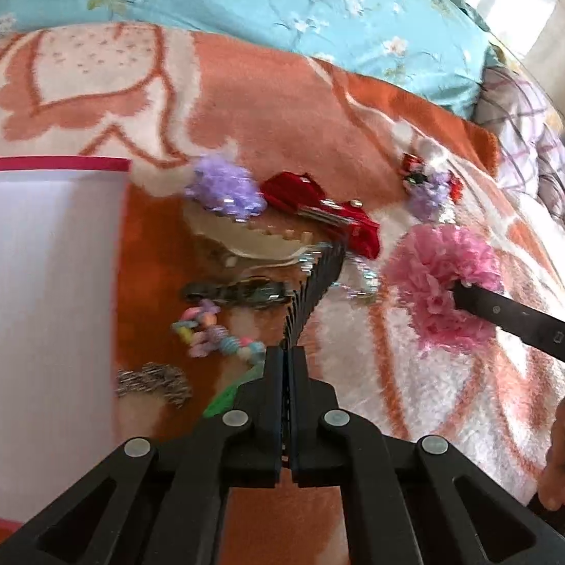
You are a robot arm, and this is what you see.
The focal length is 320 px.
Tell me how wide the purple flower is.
73 millimetres.
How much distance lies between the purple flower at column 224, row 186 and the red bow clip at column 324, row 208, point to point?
98 millimetres.
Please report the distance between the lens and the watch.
245 millimetres.
